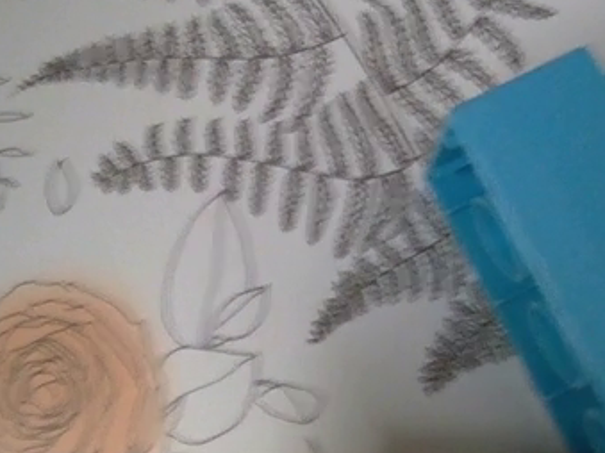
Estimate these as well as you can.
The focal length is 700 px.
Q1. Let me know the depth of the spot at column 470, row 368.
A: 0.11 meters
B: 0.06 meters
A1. A: 0.11 meters

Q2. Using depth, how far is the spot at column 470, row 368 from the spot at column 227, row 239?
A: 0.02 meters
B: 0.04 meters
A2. B: 0.04 meters

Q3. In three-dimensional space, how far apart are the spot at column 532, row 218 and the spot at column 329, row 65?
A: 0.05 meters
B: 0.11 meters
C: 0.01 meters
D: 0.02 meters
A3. A: 0.05 meters

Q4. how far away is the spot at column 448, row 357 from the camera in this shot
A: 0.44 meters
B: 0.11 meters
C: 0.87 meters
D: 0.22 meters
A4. B: 0.11 meters

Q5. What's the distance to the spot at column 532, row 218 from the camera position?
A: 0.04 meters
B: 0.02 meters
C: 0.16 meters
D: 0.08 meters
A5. D: 0.08 meters

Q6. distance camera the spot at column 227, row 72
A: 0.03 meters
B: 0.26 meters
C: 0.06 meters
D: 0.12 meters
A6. D: 0.12 meters

